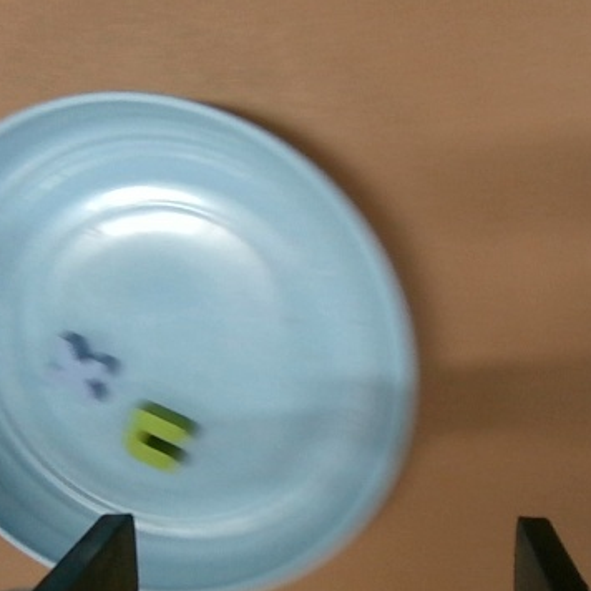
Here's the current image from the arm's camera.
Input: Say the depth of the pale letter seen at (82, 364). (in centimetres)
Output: 26 cm
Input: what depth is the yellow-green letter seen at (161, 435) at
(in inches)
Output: 10 in
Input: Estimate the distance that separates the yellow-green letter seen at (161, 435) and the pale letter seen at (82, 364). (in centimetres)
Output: 4 cm
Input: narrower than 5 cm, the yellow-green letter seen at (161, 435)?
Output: yes
